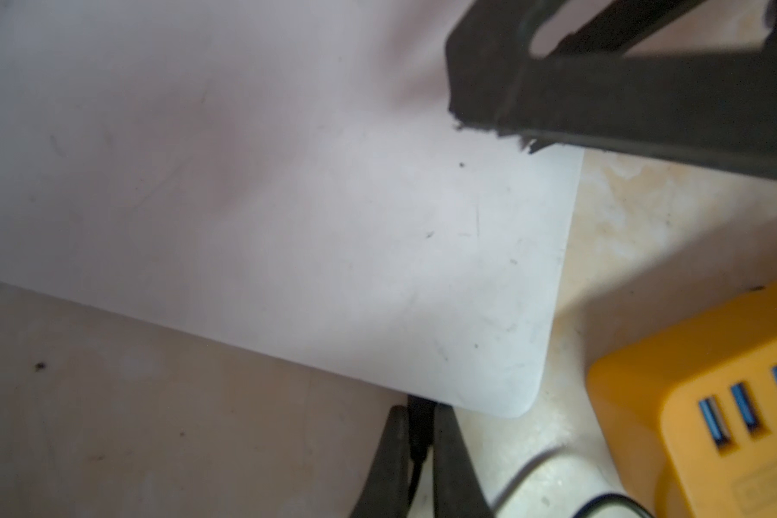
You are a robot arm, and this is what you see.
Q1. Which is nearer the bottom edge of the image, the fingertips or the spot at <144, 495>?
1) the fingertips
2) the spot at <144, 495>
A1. 2

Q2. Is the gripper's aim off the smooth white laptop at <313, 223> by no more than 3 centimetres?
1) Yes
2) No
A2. 2

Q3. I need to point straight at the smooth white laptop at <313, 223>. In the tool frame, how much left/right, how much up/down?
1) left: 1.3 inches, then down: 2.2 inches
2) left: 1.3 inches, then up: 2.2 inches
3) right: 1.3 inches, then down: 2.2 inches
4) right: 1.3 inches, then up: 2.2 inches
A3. 2

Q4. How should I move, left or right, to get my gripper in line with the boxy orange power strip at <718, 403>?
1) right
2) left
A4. 1

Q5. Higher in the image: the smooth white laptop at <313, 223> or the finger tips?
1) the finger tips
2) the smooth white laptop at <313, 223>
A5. 2

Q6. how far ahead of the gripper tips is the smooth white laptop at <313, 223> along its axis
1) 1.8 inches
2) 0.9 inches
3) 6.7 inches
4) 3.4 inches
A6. 2

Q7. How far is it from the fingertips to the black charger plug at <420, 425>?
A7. 0.1 inches.

